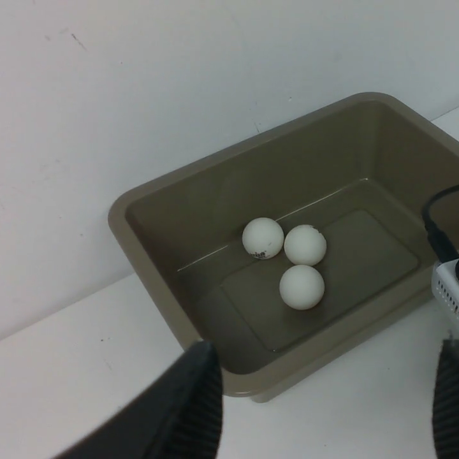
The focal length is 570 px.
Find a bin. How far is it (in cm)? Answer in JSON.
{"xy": [350, 143], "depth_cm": 59.4}
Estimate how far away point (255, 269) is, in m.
0.549
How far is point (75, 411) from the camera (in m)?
0.458
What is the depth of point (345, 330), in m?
0.397
